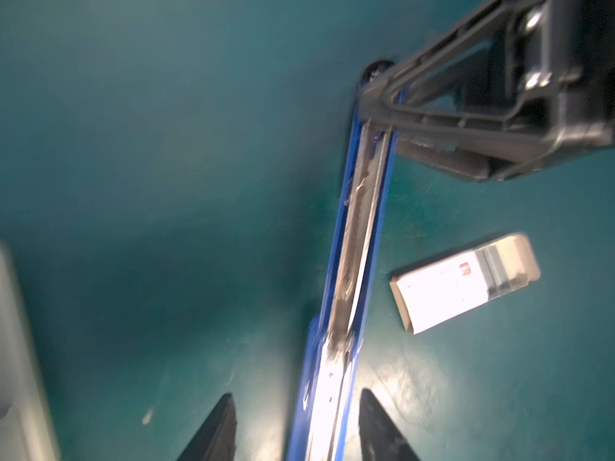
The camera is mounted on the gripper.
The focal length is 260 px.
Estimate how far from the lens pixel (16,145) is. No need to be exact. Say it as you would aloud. Eighteen centimetres
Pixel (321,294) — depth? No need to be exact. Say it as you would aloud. Nineteen centimetres
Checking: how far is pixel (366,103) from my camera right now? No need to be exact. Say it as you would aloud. Fourteen centimetres
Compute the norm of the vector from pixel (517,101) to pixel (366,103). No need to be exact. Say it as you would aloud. Six centimetres
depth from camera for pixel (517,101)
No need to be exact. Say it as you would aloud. Eleven centimetres
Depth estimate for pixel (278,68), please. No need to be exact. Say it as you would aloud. Twenty-three centimetres
